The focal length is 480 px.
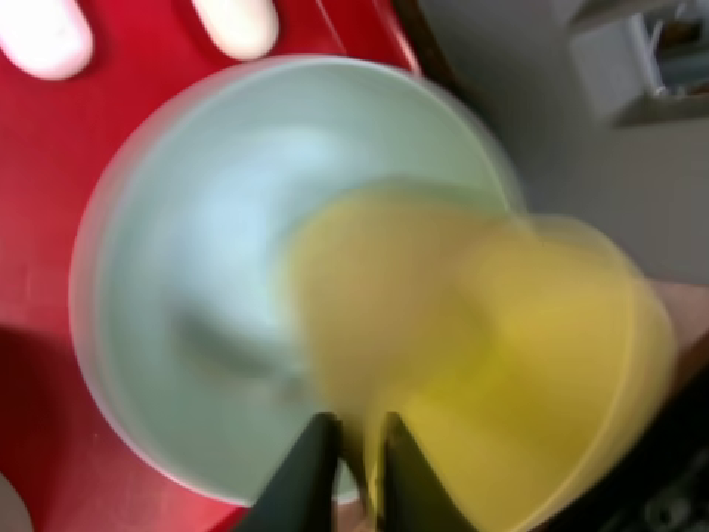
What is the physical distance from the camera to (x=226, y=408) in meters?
0.138

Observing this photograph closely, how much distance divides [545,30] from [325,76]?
0.208ft

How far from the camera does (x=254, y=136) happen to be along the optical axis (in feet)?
0.452

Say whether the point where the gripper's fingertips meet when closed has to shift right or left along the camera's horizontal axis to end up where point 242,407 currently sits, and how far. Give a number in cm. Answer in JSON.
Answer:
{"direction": "left", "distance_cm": 3.3}

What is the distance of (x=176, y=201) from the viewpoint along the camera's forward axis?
13.6cm

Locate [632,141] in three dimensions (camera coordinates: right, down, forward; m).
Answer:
(0.079, -0.035, 0.134)

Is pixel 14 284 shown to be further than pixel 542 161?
No

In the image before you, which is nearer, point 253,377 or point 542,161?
point 253,377

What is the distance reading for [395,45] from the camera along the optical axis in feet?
0.503

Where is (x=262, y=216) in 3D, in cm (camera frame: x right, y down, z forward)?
(-2.8, -1.5, 14.7)

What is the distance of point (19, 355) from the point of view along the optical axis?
0.465 ft

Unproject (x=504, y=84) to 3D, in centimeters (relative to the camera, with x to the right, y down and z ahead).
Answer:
(5.0, -6.0, 15.9)

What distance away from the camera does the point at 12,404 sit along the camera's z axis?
143 mm

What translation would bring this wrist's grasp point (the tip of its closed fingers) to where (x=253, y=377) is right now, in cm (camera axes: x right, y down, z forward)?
(-3.1, 0.0, 5.2)

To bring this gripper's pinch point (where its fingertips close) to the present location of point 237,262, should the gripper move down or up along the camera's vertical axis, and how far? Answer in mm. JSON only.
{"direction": "up", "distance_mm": 35}

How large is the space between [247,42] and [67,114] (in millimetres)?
55

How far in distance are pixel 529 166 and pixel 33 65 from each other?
6.16 inches

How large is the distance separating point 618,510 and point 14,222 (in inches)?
11.02

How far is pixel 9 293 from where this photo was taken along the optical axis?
138 mm

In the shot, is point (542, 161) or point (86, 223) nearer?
point (86, 223)

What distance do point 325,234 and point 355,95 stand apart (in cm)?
4.2

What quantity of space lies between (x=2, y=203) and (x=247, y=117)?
0.237 ft

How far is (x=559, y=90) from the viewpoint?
0.468 feet

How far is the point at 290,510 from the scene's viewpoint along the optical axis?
0.059 meters

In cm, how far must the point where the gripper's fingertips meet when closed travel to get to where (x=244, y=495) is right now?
5.0
